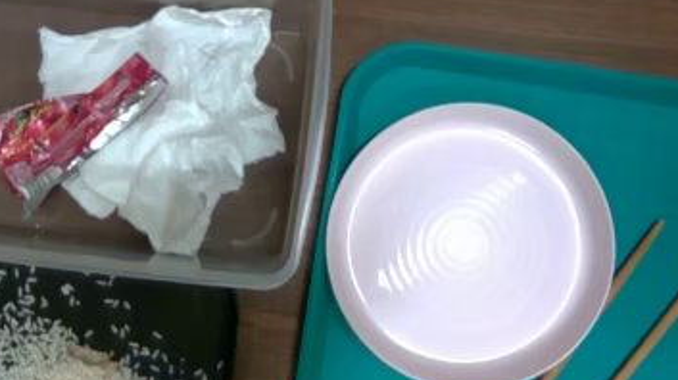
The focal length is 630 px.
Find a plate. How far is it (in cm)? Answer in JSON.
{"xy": [471, 225], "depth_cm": 42.3}
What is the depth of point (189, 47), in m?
0.417
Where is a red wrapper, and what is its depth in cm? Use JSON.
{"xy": [35, 142], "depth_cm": 40.5}
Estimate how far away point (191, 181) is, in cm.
41.4
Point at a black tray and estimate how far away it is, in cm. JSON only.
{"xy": [189, 313], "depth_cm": 42.5}
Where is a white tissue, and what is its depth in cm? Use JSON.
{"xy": [168, 167], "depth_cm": 41.3}
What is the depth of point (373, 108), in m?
0.432
